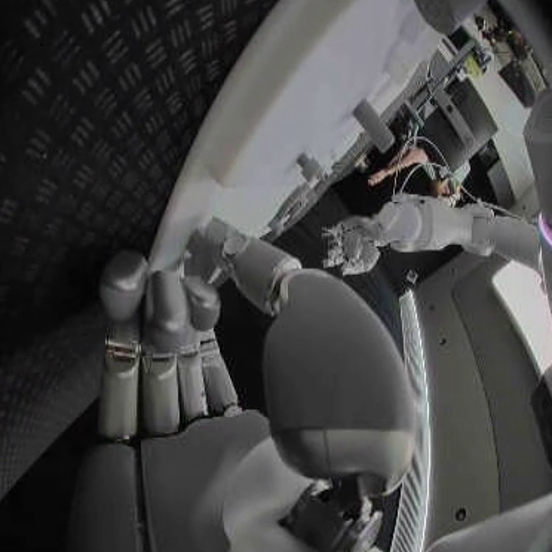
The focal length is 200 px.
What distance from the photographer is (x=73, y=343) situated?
74 mm

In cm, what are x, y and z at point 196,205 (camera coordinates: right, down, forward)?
(-4.1, -3.1, 9.8)

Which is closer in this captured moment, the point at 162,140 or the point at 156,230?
the point at 162,140

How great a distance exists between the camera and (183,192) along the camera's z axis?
0.262ft

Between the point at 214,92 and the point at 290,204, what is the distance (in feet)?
0.737

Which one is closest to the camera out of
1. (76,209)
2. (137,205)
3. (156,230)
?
(76,209)

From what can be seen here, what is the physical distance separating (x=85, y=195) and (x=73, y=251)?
2.1cm

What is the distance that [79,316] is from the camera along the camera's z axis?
0.069 m

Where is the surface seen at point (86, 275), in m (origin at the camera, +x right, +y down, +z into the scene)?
(-0.080, -0.002, 0.060)

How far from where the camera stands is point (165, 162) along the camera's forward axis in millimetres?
65

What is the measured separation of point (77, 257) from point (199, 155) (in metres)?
0.058

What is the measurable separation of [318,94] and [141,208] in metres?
0.087

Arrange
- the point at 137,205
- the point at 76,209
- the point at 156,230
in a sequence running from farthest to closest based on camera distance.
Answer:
the point at 156,230 → the point at 137,205 → the point at 76,209

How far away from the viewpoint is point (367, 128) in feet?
0.469

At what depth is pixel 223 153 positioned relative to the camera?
0.230 ft

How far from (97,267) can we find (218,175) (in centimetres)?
6.3

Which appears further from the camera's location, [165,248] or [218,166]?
[165,248]

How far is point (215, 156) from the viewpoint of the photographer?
0.235 feet

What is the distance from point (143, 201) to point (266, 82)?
0.194ft

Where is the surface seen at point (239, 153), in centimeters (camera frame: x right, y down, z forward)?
(-1.2, -3.7, 6.9)

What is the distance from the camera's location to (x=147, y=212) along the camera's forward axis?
0.075 meters

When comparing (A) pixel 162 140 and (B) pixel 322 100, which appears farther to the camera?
(B) pixel 322 100

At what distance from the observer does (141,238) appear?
0.272 ft
